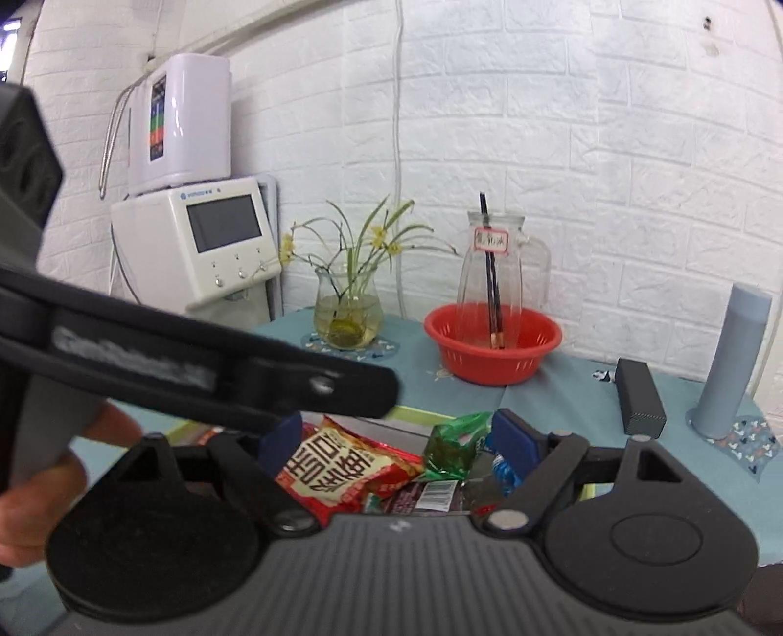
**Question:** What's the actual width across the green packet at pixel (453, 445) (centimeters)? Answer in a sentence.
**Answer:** The physical width of the green packet at pixel (453, 445) comes out to 3.2 centimeters.

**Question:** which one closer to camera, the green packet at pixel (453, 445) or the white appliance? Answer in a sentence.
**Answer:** Looking at the green packet at pixel (453, 445) and the white appliance, the camera sits closer to the green packet.

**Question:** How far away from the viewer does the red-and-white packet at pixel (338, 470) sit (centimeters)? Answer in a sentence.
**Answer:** The distance from the camera to the red-and-white packet at pixel (338, 470) is 20.0 centimeters.

